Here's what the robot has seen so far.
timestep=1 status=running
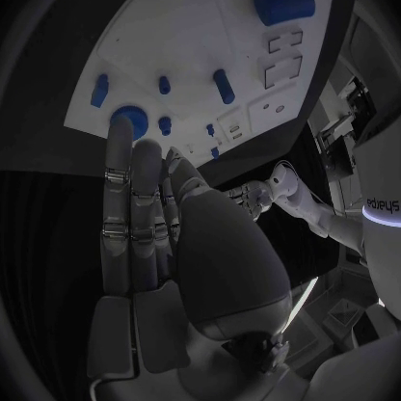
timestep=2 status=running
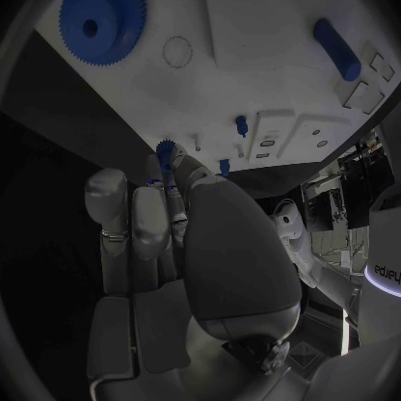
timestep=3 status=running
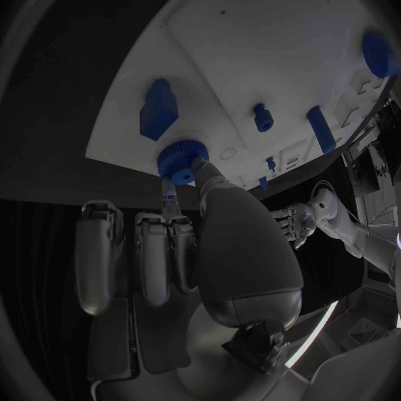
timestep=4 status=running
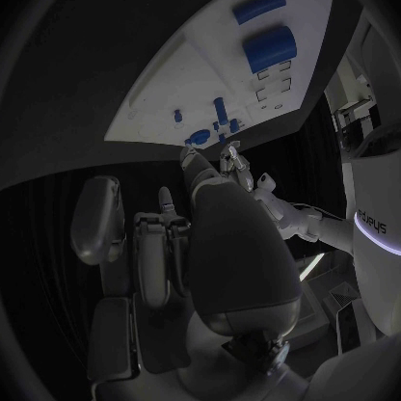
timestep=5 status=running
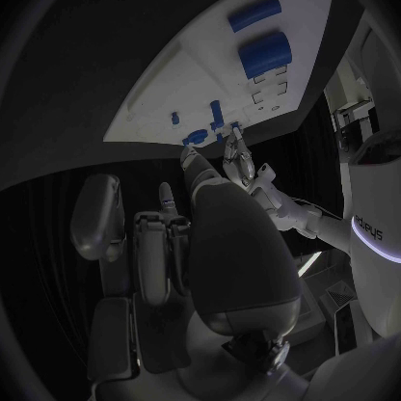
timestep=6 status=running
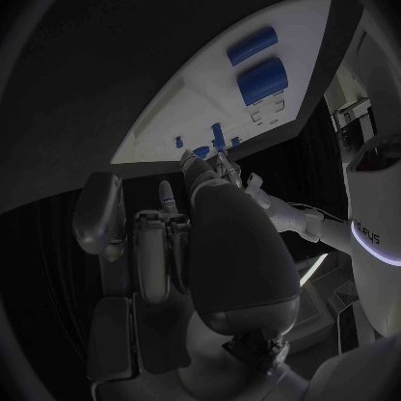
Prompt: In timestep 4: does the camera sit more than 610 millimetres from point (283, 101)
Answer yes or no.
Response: no

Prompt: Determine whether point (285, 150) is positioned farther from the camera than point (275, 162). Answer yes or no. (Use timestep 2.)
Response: no

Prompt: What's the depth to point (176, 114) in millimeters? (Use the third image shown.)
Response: roughly 65 millimetres

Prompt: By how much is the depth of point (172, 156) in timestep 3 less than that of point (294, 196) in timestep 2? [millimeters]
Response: 1058 millimetres

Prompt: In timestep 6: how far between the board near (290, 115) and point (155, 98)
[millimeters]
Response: roughly 358 millimetres

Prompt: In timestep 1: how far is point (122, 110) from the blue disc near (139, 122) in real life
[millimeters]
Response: roughly 32 millimetres

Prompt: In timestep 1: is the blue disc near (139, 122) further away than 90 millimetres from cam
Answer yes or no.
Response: yes

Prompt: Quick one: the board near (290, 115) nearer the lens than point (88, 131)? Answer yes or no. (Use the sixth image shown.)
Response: no

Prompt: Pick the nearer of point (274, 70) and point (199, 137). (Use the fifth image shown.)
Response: point (274, 70)

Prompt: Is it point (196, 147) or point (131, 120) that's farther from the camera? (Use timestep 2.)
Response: point (196, 147)

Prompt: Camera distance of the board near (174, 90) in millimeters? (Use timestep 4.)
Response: roughly 153 millimetres

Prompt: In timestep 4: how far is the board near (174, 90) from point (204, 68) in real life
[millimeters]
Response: roughly 47 millimetres

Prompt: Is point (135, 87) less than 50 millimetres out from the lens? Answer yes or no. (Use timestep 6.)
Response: no

